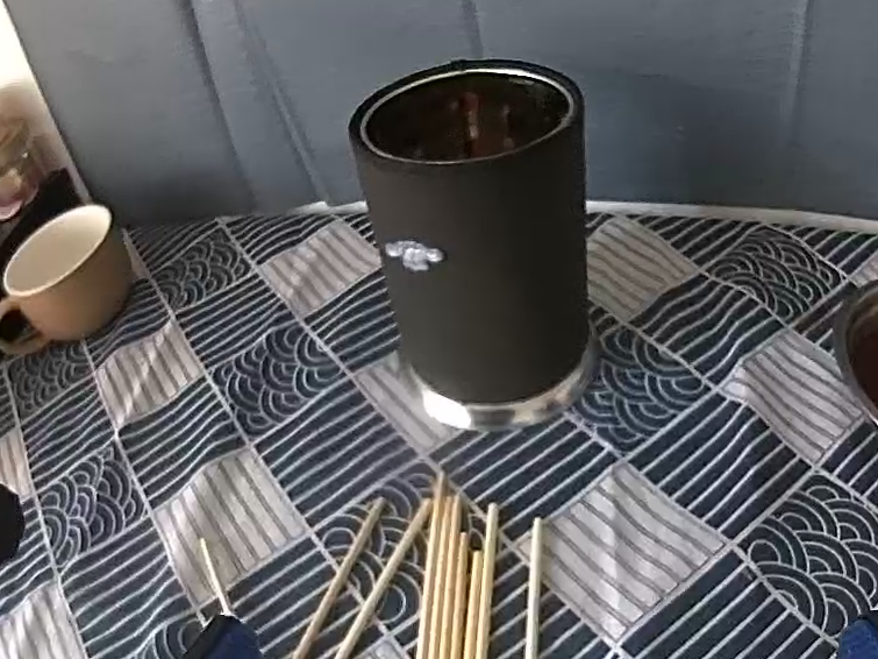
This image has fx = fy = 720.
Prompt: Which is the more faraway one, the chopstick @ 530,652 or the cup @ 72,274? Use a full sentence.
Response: In terms of distance to the camera, between the chopstick @ 530,652 and the cup @ 72,274 the larger belongs to the cup.

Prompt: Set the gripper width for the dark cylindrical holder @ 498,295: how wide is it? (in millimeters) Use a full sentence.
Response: The breadth of the dark cylindrical holder @ 498,295 is about 97 mm.

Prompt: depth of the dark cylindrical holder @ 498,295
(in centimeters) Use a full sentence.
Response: Measured from the camera, the dark cylindrical holder @ 498,295 is 32.8 cm away.

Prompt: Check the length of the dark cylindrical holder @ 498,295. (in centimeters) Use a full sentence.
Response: In real life, the dark cylindrical holder @ 498,295 is about 19.6 cm long.

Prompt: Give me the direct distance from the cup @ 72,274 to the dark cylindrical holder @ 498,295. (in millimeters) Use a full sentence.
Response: Going straight from the cup @ 72,274 to the dark cylindrical holder @ 498,295 covers 320 mm.

